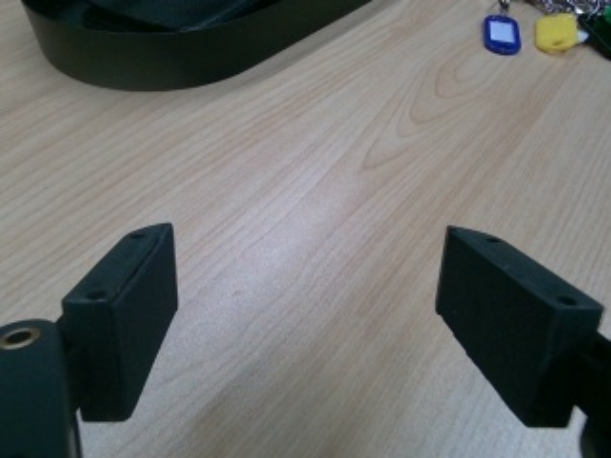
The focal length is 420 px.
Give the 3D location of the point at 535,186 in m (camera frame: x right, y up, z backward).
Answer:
(0.101, 0.019, -0.193)

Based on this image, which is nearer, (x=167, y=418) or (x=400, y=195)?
(x=167, y=418)

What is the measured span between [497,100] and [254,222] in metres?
0.157

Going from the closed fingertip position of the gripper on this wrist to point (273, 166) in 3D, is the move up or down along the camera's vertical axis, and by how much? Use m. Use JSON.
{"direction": "up", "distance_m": 0.035}

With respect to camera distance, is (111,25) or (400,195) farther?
(111,25)

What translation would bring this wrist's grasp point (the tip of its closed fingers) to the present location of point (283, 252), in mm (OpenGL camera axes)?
(-8, -1, -41)

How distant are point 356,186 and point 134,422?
0.122 metres

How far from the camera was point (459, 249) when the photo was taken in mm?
93

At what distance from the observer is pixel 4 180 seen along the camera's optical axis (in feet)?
0.538

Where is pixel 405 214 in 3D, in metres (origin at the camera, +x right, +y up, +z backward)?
(0.040, 0.006, -0.174)

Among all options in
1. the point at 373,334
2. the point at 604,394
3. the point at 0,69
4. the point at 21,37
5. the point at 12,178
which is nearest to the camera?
the point at 604,394

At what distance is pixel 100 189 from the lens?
0.166 m

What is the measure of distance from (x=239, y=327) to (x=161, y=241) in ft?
0.186

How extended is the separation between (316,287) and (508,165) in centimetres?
11.6

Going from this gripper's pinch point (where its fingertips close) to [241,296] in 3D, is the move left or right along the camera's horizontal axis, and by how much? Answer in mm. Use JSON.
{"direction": "left", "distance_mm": 21}

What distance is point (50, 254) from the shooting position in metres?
0.144

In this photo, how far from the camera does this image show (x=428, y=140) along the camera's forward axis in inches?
8.13

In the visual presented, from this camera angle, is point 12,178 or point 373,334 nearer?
point 373,334

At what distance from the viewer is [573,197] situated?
190mm

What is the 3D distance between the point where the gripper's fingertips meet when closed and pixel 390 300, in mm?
48

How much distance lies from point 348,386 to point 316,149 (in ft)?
0.357

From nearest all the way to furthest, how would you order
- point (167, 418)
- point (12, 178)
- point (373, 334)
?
point (167, 418)
point (373, 334)
point (12, 178)

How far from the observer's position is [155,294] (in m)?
0.082

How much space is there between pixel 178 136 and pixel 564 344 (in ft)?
0.561

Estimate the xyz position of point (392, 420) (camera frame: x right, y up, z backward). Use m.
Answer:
(0.025, -0.055, -0.122)

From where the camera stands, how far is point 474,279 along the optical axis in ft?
0.289

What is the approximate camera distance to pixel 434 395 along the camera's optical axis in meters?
0.128
